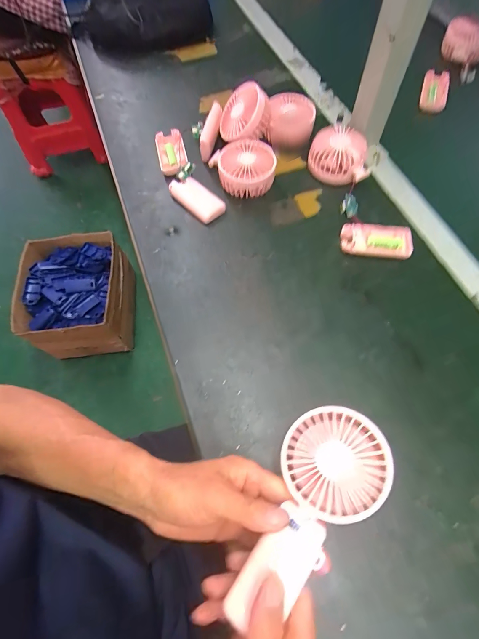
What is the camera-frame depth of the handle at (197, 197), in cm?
49.1
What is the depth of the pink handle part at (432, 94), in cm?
62.7
